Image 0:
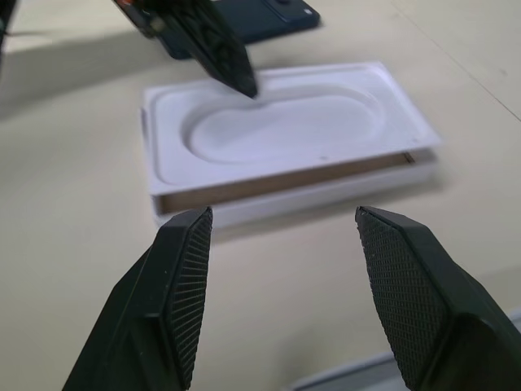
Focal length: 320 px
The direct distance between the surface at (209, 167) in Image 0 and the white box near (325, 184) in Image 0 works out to 7.0 cm.
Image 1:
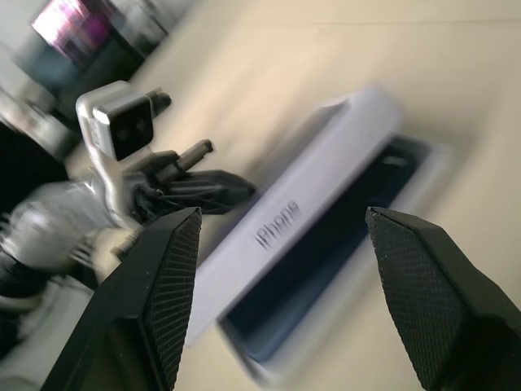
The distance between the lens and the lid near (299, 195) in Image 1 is 18.8 cm.
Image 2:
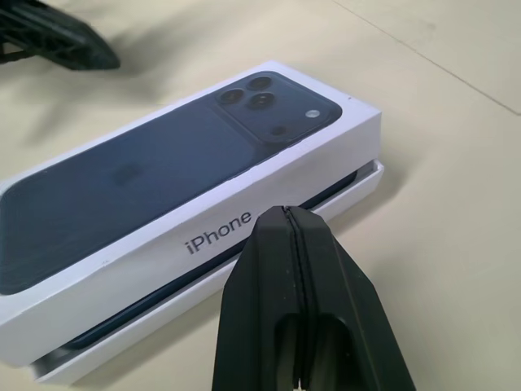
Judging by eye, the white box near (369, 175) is 15.8 cm from the camera.
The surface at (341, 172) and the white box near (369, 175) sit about 2.3 cm from each other.
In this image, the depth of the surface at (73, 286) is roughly 9.7 cm.
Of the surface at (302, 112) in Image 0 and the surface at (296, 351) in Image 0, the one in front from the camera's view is the surface at (296, 351) in Image 0.
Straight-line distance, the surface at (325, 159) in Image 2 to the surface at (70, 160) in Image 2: 11.4 cm.
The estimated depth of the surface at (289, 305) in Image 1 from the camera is 19.8 cm.
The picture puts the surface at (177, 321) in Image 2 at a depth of 13.2 cm.
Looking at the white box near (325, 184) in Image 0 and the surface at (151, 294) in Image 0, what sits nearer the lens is the surface at (151, 294) in Image 0.
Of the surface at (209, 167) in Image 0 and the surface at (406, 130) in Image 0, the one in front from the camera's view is the surface at (209, 167) in Image 0.
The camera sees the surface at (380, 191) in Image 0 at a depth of 20.5 cm.
